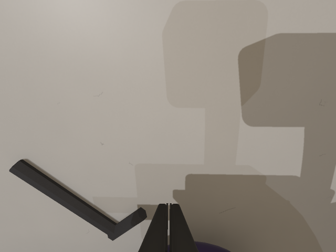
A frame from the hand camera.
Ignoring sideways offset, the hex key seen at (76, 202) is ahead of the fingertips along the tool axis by 11 mm.
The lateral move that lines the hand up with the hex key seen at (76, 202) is 55 mm to the left.
